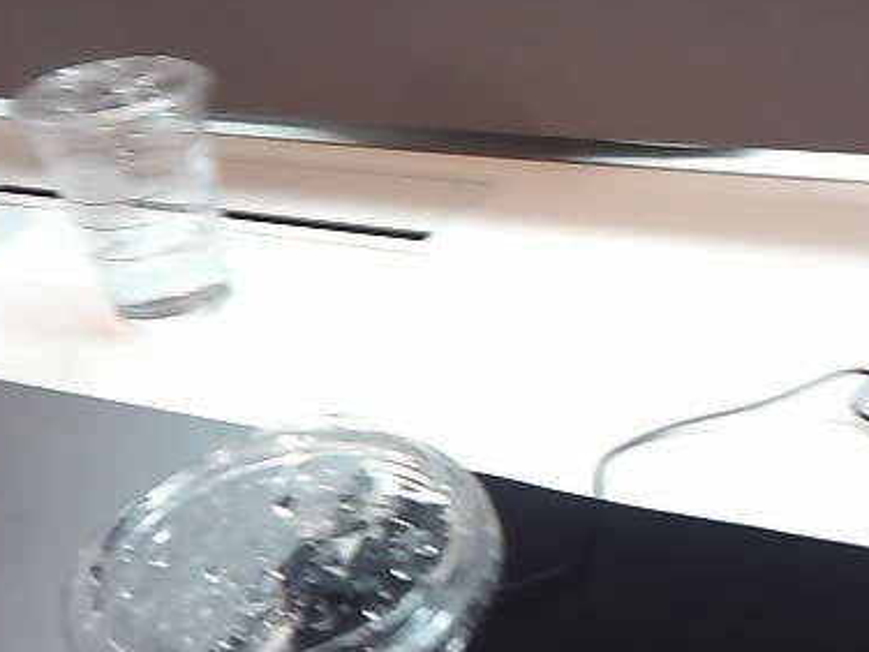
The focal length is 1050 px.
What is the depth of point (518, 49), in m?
0.68
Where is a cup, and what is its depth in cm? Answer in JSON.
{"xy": [114, 126], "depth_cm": 50.3}
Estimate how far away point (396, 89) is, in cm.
73.8
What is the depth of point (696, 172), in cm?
69.2
